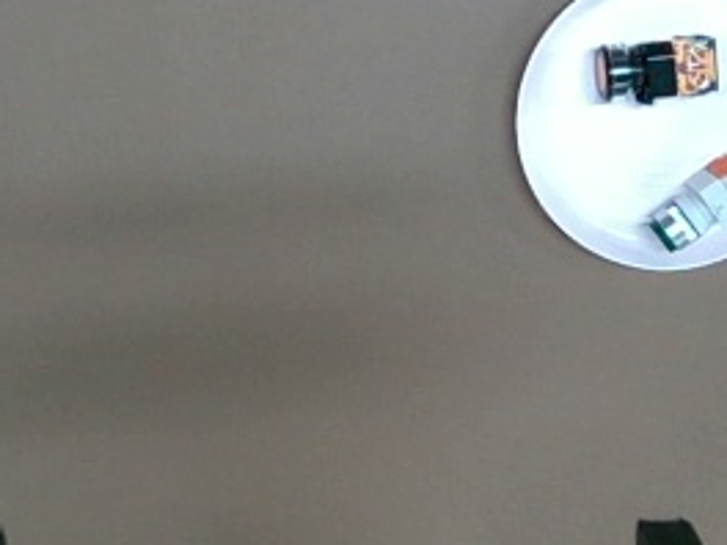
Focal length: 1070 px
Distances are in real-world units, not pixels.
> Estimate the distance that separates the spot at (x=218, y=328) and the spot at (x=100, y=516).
About 15.3 centimetres, straight-line.
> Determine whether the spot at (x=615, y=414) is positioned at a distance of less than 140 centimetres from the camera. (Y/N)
Y.
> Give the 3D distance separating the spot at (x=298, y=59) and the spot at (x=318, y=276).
Just about 13.7 centimetres.
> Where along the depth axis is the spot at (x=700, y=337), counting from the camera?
About 67.7 centimetres from the camera.
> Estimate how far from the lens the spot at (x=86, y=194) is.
67.5 centimetres, roughly.
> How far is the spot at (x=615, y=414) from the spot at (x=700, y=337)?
~7.3 centimetres
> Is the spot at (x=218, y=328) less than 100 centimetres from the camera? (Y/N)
Y.
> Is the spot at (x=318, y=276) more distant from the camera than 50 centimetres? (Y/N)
Y.
